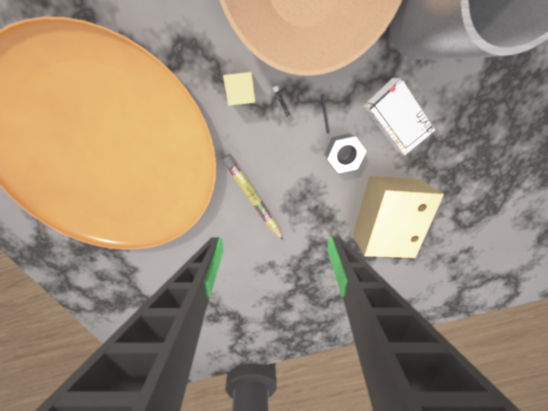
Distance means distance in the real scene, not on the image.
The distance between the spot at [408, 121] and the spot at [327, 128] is 73 mm.
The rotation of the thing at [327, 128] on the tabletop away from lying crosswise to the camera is 75 degrees.
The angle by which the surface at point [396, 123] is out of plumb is 90 degrees.
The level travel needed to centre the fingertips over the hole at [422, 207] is 155 mm.
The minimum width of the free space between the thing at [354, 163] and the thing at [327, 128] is 6 mm.
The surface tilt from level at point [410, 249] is 0 degrees.
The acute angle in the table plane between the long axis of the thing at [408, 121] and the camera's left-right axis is 45 degrees.
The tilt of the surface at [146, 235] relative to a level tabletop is 21 degrees.
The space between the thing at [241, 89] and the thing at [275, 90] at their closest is 15 mm.
